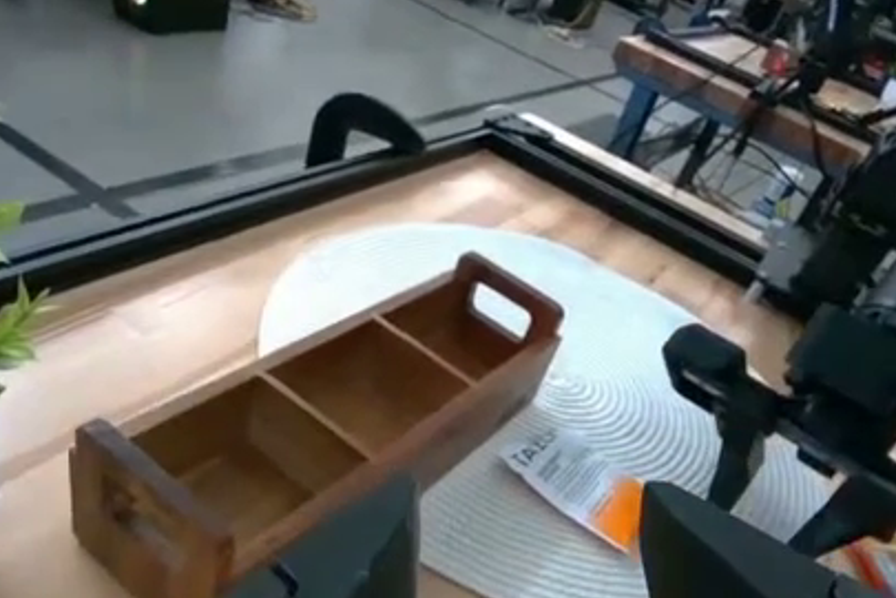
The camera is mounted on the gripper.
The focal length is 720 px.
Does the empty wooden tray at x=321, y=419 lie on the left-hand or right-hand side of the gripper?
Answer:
Left.
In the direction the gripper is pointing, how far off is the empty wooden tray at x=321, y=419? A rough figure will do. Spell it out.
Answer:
Eighteen centimetres.
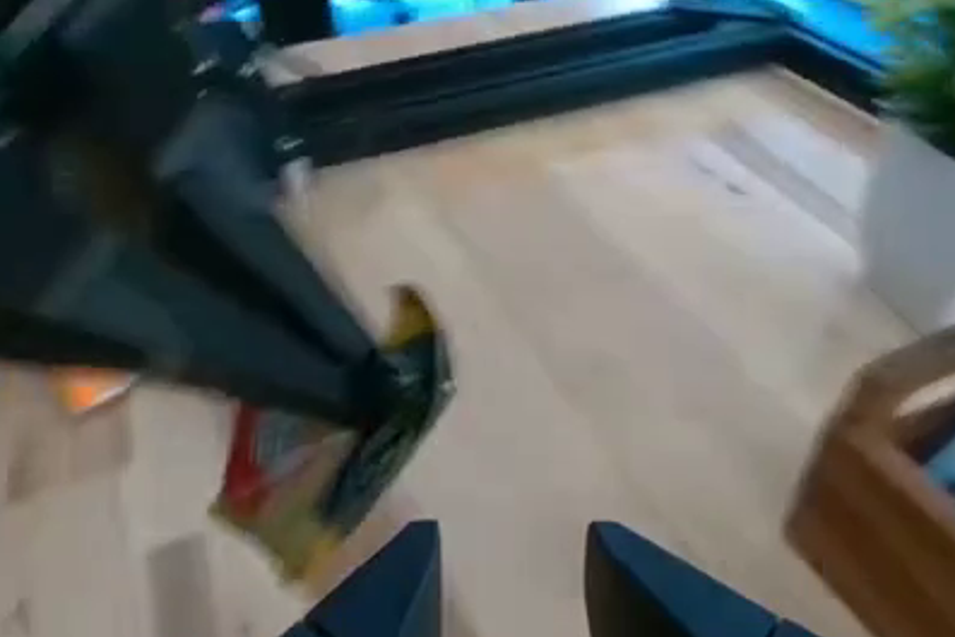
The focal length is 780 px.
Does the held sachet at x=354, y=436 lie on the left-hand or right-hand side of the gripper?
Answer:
Left.
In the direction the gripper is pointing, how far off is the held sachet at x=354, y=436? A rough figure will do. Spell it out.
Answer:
Three centimetres.
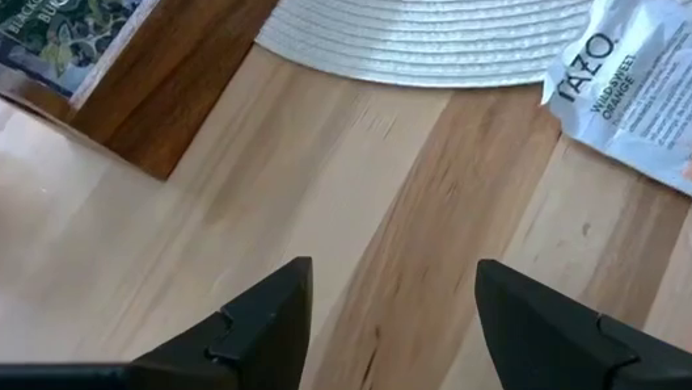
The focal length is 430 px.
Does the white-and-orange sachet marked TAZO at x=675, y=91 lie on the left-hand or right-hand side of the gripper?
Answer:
Right.
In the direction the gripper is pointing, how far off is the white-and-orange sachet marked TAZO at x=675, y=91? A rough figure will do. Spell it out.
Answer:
Five centimetres.
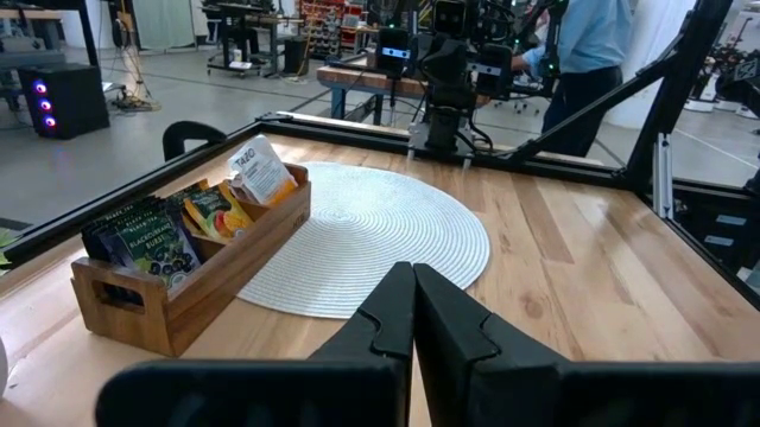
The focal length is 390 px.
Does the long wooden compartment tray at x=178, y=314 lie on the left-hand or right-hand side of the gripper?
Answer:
Left.
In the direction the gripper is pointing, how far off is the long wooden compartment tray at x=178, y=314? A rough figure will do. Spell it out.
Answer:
Fourteen centimetres.
